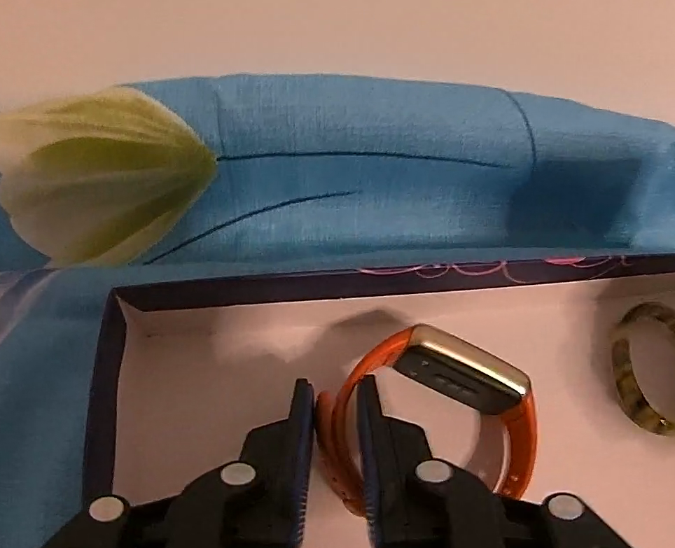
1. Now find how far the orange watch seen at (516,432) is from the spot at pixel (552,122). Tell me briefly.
Best guess: 148mm.
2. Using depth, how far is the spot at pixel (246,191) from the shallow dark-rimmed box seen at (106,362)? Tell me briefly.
I get 104mm.
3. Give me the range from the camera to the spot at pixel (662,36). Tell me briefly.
I'd estimate 153mm.
